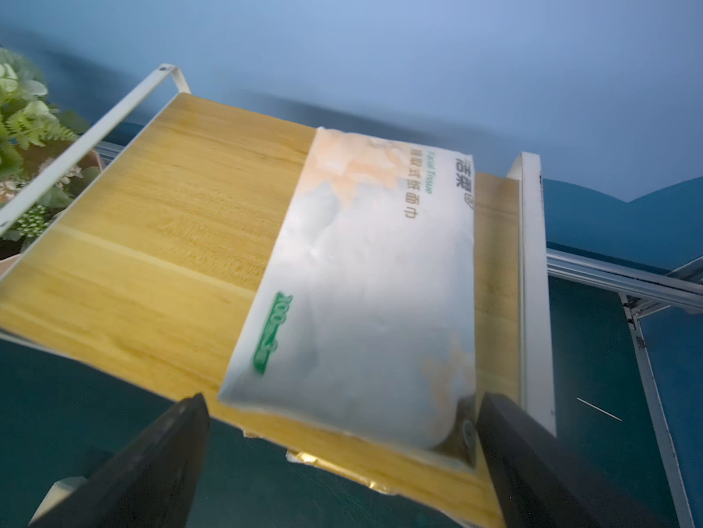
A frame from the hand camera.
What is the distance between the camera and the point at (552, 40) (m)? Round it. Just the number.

0.30

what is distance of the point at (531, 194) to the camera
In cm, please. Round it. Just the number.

19

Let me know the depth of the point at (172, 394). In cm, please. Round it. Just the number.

15

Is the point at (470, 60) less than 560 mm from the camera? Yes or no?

Yes

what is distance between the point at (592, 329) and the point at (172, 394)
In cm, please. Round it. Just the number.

65

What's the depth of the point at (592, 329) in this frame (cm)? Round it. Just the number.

54

